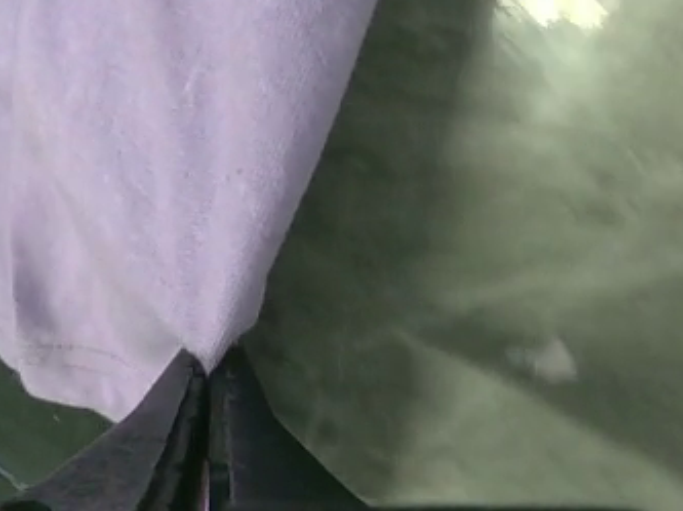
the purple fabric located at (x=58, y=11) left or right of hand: left
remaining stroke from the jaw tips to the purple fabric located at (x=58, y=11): 0.064 m
